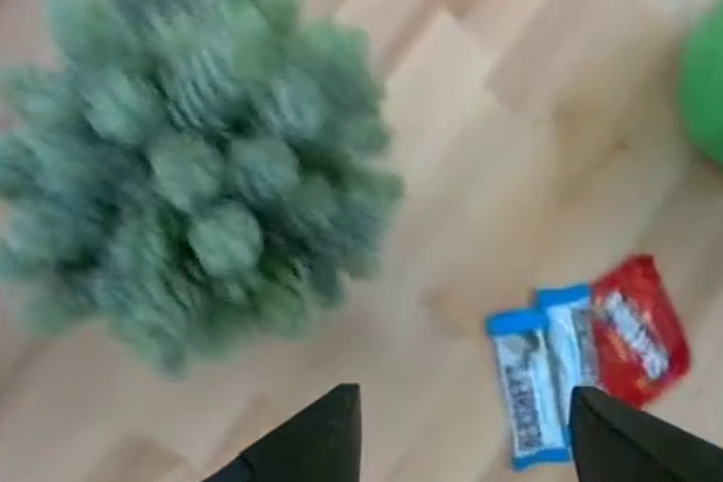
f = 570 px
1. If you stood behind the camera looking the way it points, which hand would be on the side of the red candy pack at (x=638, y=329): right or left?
right
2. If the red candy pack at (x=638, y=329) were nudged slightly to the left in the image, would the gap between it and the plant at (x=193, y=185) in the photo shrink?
yes
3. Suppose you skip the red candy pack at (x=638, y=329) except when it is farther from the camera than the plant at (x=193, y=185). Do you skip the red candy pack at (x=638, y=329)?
no
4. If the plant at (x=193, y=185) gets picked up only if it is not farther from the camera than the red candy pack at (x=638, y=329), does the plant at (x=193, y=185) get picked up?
yes
